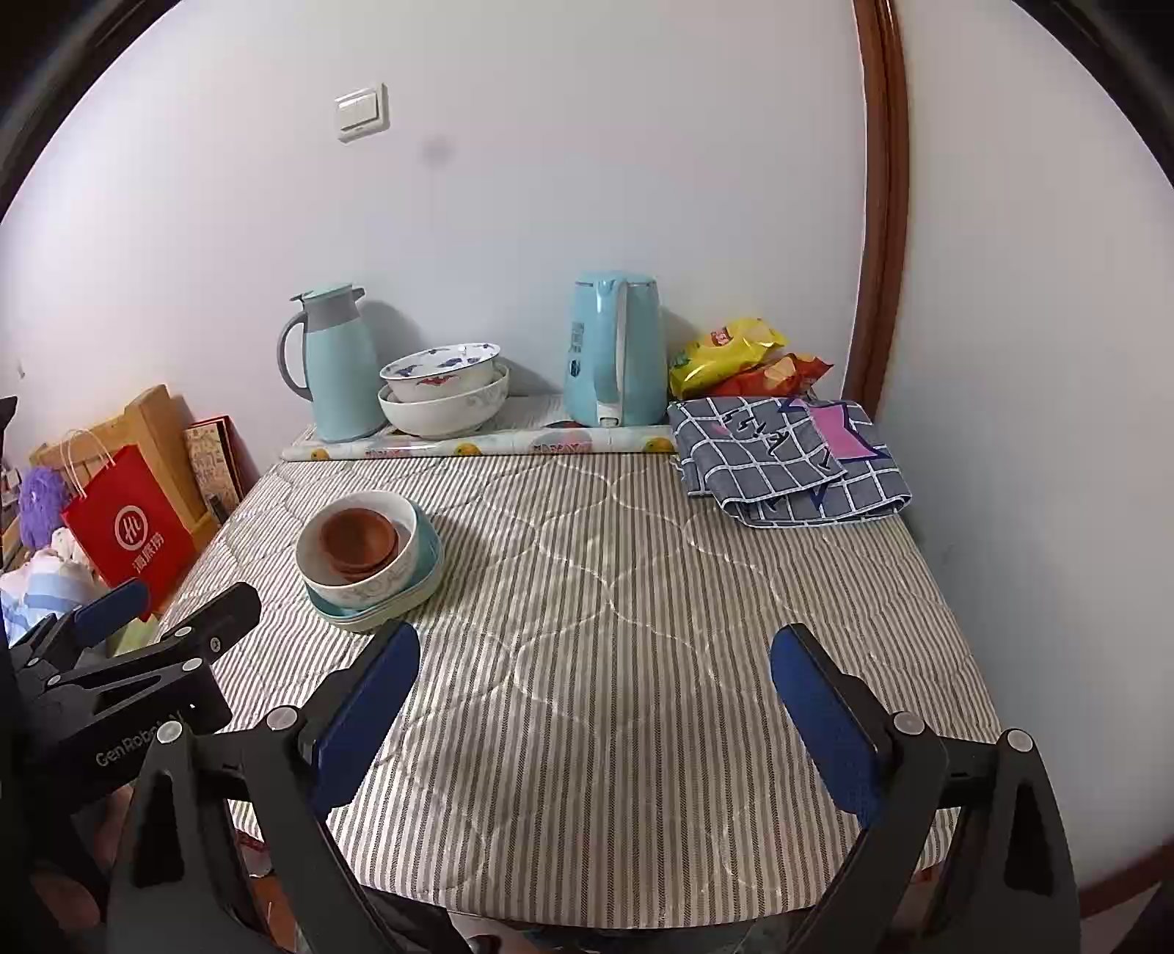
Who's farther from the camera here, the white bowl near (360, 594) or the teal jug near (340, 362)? the teal jug
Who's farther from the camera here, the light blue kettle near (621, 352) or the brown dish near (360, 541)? the light blue kettle
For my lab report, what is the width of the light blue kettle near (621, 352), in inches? 5.0 in
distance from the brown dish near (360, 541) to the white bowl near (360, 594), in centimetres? 7.3 cm
